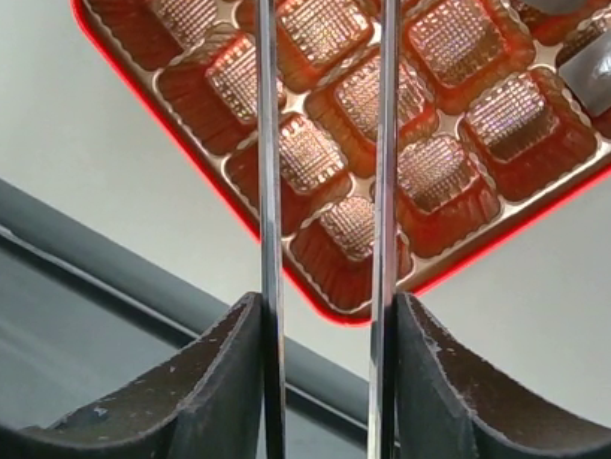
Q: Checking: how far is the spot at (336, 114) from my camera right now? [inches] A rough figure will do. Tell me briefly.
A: The z-distance from the camera to the spot at (336, 114) is 11 inches.
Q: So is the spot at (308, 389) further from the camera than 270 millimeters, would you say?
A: yes
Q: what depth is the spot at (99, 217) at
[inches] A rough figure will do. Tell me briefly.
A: In this image, the depth of the spot at (99, 217) is roughly 13 inches.
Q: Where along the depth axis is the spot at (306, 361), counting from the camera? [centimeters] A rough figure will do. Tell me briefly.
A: From where the picture was taken, the spot at (306, 361) is about 34 centimeters away.
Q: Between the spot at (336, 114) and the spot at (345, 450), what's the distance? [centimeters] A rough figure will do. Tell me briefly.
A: Between the spot at (336, 114) and the spot at (345, 450), the distance is 20 centimeters.
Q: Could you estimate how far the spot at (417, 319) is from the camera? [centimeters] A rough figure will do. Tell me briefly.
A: The spot at (417, 319) sits 12 centimeters from the camera.
